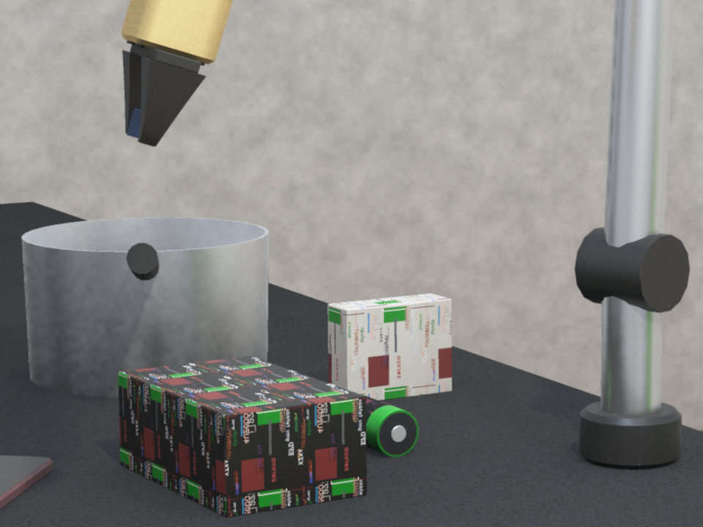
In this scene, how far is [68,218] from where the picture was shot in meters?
2.761

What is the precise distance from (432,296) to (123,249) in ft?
1.006

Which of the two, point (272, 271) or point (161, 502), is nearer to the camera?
point (161, 502)

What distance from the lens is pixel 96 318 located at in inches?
67.39

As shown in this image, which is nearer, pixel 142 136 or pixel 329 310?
pixel 142 136

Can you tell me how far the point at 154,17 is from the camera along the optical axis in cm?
114.6

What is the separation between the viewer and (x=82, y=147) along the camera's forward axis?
483.2cm

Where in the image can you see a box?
(391,346)

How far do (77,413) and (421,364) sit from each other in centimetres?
26.7

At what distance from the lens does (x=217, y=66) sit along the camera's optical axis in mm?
4874

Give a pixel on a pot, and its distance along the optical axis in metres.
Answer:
[146,309], 1.706 metres

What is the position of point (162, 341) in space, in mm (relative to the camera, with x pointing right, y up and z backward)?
(-146, -60, -1712)

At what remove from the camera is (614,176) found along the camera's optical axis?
4.826ft

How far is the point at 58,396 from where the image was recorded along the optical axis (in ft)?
5.662

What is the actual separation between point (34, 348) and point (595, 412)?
0.500 metres

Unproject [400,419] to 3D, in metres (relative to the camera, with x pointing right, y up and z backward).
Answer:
(0.033, -0.107, -1.517)

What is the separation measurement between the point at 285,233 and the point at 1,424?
3.342 m

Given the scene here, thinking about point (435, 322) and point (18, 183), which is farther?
point (18, 183)

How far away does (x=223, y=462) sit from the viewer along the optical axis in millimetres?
1365
